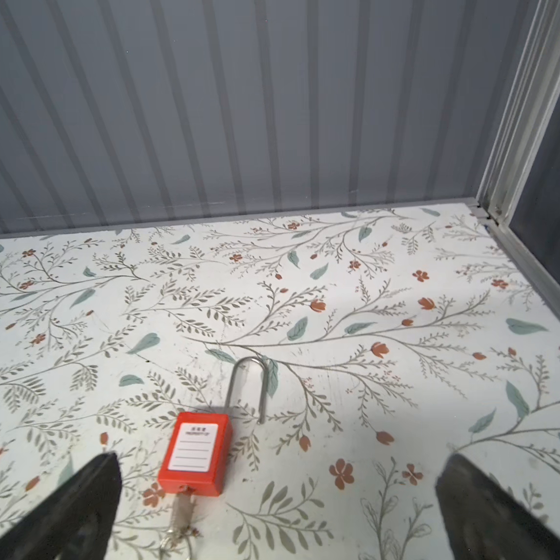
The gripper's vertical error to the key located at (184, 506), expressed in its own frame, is 13 centimeters down.
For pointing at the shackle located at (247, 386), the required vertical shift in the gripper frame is down.
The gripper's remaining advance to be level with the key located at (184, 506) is 7 centimeters.
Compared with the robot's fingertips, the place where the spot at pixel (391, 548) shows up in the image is lower.
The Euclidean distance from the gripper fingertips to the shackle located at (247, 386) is 19 centimeters.
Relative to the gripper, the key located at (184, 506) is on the left.
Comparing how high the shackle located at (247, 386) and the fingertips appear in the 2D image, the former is higher.
